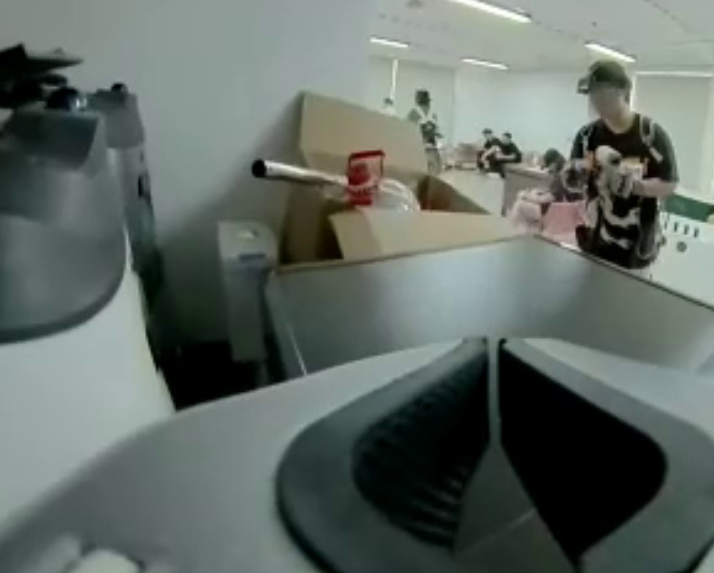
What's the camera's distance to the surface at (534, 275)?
61.2 centimetres
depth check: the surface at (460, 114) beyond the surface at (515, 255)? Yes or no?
Yes
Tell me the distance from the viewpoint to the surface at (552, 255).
69.0 centimetres
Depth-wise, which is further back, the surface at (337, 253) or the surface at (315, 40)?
The surface at (315, 40)
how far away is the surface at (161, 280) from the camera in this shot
120.6 centimetres
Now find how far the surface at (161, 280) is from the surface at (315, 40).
103.2 centimetres
